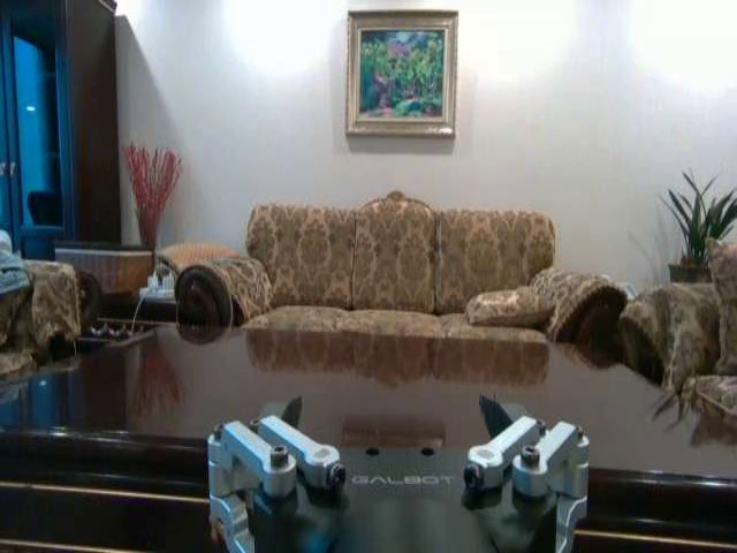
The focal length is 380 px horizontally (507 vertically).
Looking through the camera, the spot at pixel (255, 89) is about 2.85 metres away.
The camera is separated from the spot at pixel (389, 310) by 2.46 metres.
Looking through the camera, the spot at pixel (100, 230) is about 2.81 metres away.
For the spot at pixel (525, 123) versus the spot at pixel (147, 290), closer to the camera is the spot at pixel (147, 290).
The camera sees the spot at pixel (650, 48) at a depth of 2.59 metres.
The real-world distance between the spot at pixel (255, 89) and the spot at pixel (525, 123) is approximately 2.02 metres.
